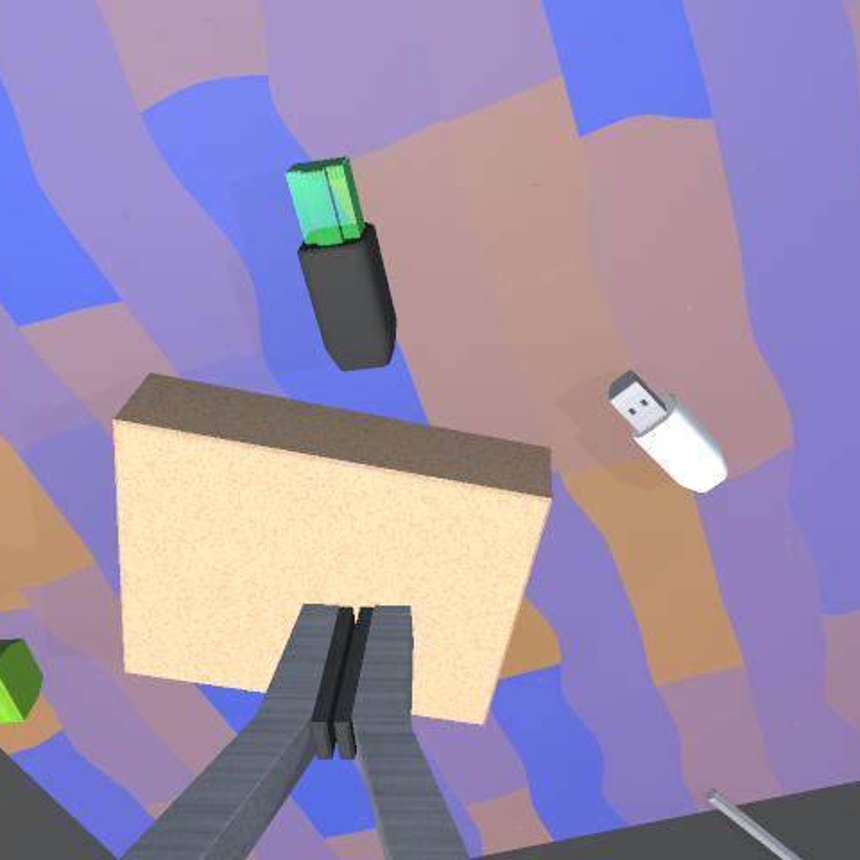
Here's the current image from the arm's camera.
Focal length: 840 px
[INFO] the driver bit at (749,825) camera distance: 29.3cm
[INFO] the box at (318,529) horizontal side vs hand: left
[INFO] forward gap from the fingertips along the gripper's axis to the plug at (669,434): 6.0cm
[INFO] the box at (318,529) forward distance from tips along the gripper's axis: 4.8cm
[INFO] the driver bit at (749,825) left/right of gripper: right
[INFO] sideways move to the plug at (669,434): 6.3cm to the right
